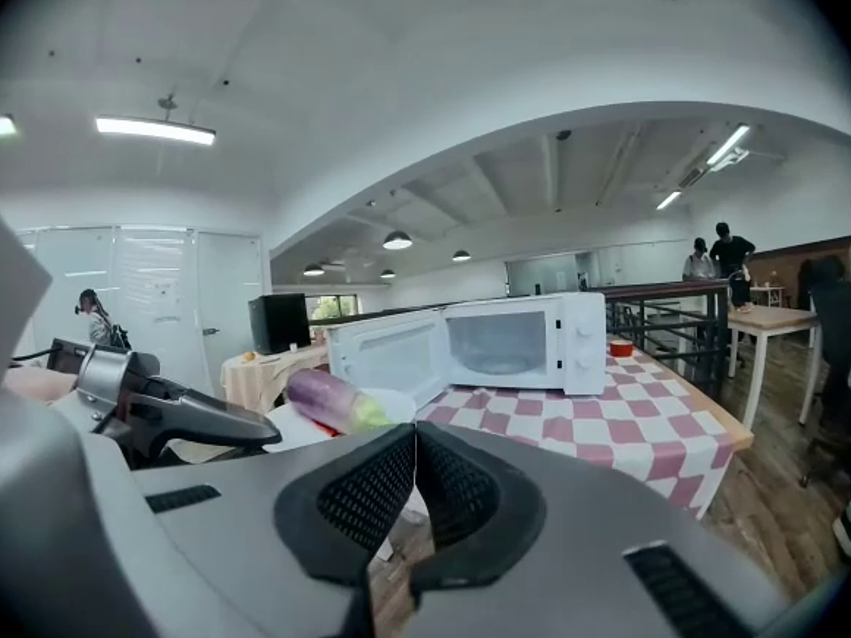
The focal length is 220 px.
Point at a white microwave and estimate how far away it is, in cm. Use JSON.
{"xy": [536, 341], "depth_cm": 56.6}
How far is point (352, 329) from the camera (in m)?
0.400
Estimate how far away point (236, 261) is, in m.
2.586
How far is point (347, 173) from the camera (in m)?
2.020
